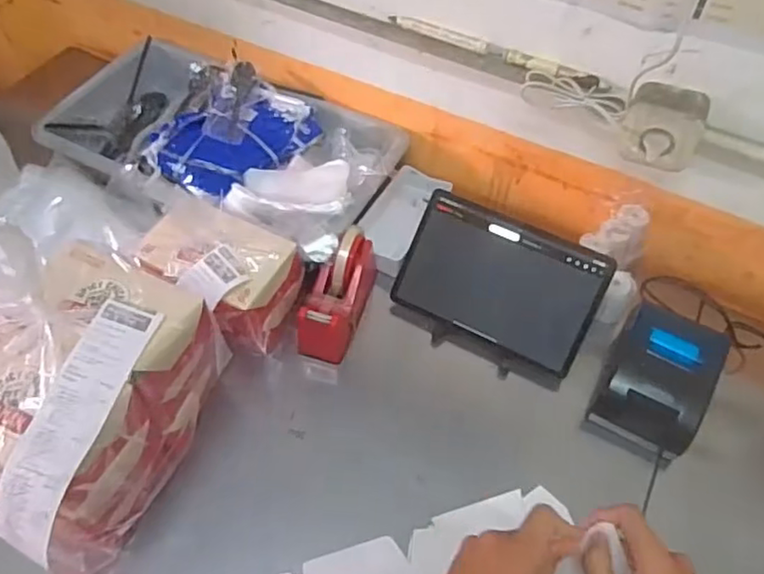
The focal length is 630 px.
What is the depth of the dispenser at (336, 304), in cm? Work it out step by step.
Edge pixels: (359, 229), (304, 356)
True size ~ 18.1 cm
Size in pixels = sqrt((359 - 304)**2 + (356 - 229)**2) = 138 px
Distance = focal length * true size / size in pixels = 630 * 18.1 / 138 = 82.6 cm
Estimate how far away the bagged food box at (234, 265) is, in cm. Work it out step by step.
Edge pixels: (153, 225), (280, 339)
True size ~ 21.6 cm
Size in pixels = sqrt((280 - 153)**2 + (339 - 225)**2) = 171 px
Distance = focal length * true size / size in pixels = 630 * 21.6 / 171 = 79.6 cm
